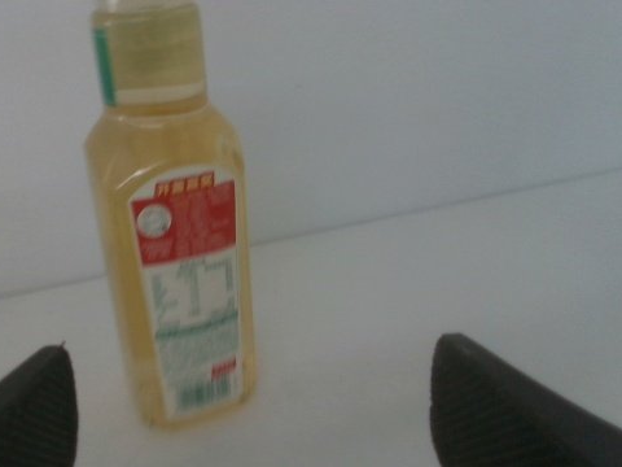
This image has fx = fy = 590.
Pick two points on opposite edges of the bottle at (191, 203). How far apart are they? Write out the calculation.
Physical size: about 5.8 cm
Endpoints: (99, 221), (244, 194)
Size in the image = sqrt((244 - 99)^2 + (221 - 194)^2) = 147 px
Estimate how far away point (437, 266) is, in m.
0.40
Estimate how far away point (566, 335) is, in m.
0.34
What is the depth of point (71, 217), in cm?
39.0
